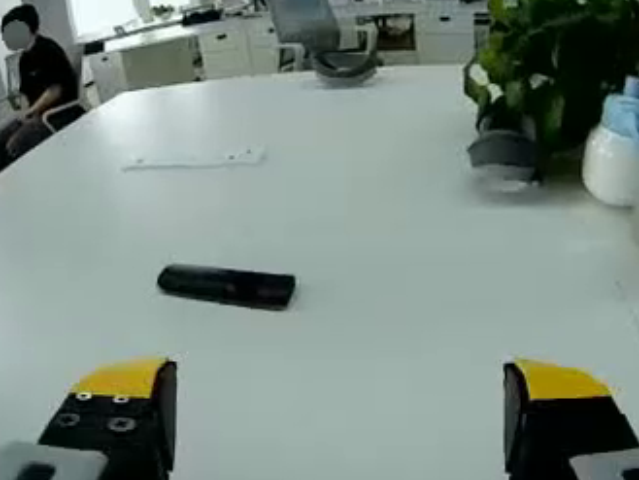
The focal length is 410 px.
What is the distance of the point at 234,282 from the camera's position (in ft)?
1.325

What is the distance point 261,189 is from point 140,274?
0.213 meters

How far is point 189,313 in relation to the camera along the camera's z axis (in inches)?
15.37

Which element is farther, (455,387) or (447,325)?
(447,325)

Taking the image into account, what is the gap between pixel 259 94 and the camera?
97.0cm

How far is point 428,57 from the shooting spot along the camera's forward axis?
2364 mm

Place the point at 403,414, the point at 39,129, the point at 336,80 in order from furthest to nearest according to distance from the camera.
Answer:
the point at 39,129, the point at 336,80, the point at 403,414

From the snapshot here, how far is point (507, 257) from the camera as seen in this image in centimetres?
39.5

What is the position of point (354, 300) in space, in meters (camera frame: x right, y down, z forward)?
(0.032, 0.057, 0.383)

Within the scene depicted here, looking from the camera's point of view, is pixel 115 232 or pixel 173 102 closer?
pixel 115 232

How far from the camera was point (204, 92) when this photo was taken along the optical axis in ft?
3.516

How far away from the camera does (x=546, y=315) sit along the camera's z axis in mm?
326

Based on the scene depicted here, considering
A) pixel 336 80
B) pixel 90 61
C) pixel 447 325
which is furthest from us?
pixel 90 61

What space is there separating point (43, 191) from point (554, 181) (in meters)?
0.891

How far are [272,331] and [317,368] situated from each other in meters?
0.060

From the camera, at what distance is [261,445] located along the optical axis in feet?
0.889

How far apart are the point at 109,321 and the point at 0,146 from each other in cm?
226.1

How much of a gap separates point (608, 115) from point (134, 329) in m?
0.582

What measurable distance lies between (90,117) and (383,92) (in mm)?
875

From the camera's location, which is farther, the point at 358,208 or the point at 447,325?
the point at 358,208

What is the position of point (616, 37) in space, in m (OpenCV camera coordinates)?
(0.386, -0.248, 0.378)

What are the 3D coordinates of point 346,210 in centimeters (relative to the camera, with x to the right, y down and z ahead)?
(3.3, -3.6, 50.5)

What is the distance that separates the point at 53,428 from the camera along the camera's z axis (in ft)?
0.247
